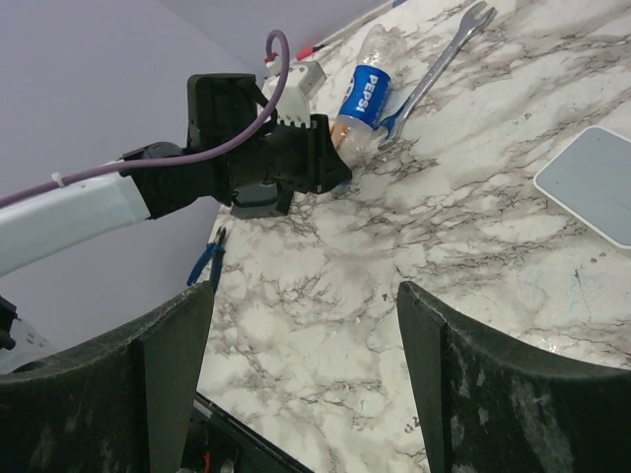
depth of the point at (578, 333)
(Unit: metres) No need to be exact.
Somewhere near 0.30 m.

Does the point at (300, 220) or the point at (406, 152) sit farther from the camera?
It would be the point at (300, 220).

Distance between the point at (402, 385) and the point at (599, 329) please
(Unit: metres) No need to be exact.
Straight line: 0.18 m.

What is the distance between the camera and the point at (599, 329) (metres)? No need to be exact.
About 0.29 m from the camera.

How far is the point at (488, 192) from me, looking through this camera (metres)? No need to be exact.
Roughly 0.40 m.

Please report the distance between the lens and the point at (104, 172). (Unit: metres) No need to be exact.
The camera is 0.36 m from the point at (104, 172).

